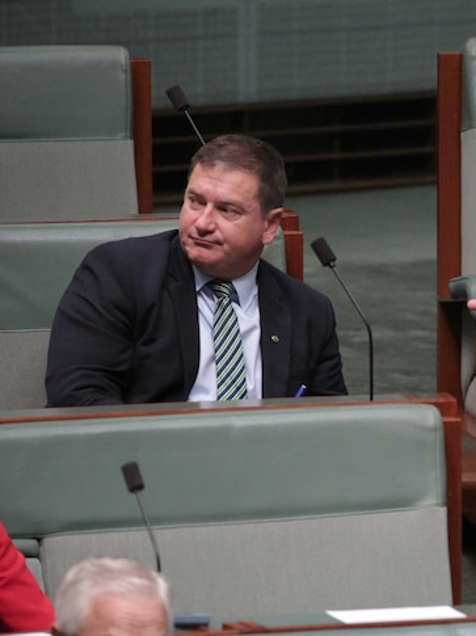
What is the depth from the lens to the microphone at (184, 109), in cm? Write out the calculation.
Edges: (169, 86), (205, 142)
Actual span across the line of sight ~ 10.2 cm
Apparent span = sqrt((205 - 169)**2 + (142 - 86)**2) = 67 px
Focal length ~ 13920 px
Distance from the camera = focal length * actual span / apparent span = 13920 * 10.2 / 67 = 2119.2 cm
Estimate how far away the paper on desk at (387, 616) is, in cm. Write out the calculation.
Edges: (330, 617), (463, 612)
Actual span across the line of sight ~ 18.6 cm
Apparent span = sqrt((463 - 330)**2 + (617 - 612)**2) = 133 px
Distance from the camera = focal length * actual span / apparent span = 13920 * 18.6 / 133 = 1946.7 cm
